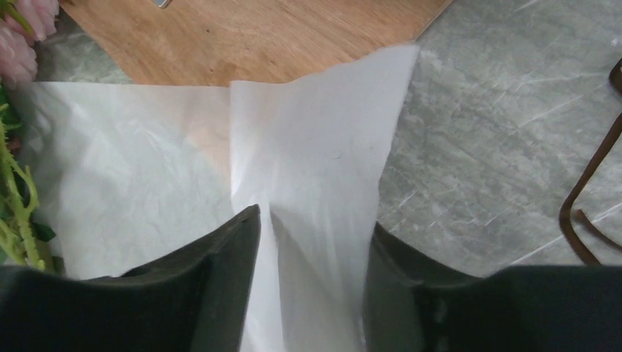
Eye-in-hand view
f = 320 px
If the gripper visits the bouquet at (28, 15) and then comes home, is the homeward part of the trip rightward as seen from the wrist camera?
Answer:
yes
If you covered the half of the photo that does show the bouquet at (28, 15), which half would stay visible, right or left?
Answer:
right
